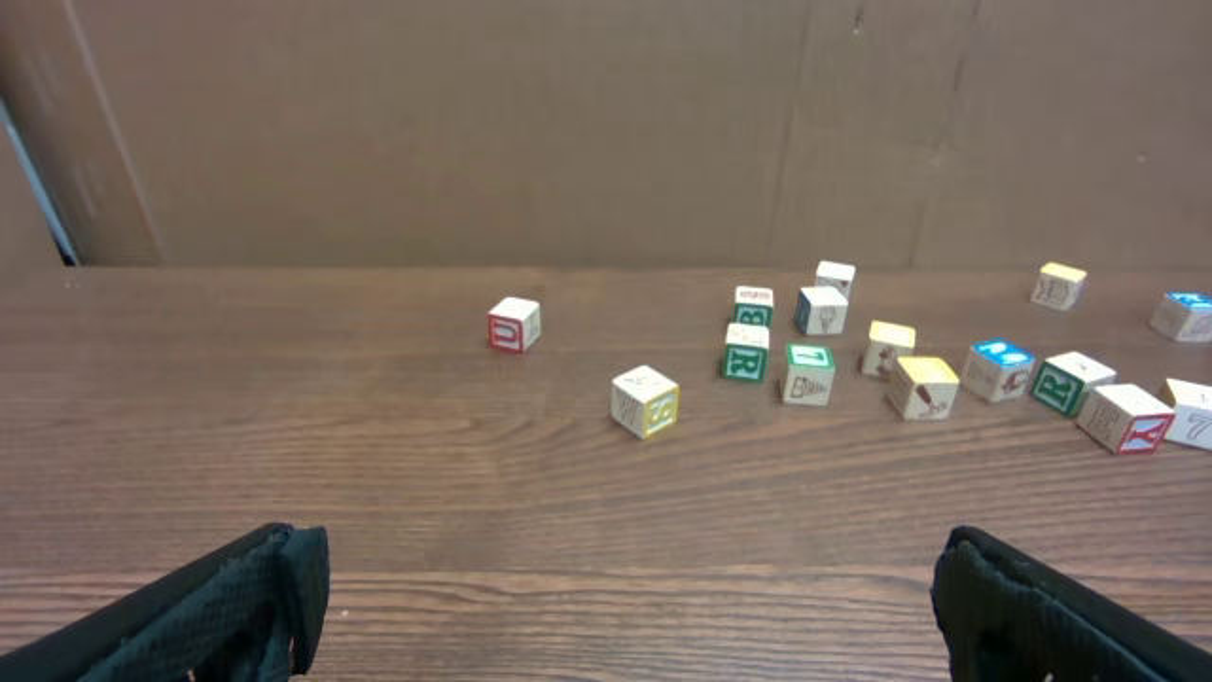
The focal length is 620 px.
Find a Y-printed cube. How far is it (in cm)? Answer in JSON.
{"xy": [646, 394], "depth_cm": 37.8}
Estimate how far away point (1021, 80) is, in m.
0.544
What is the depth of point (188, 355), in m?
0.472
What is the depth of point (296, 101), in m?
0.579
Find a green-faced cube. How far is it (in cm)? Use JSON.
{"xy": [1070, 376], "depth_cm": 40.2}
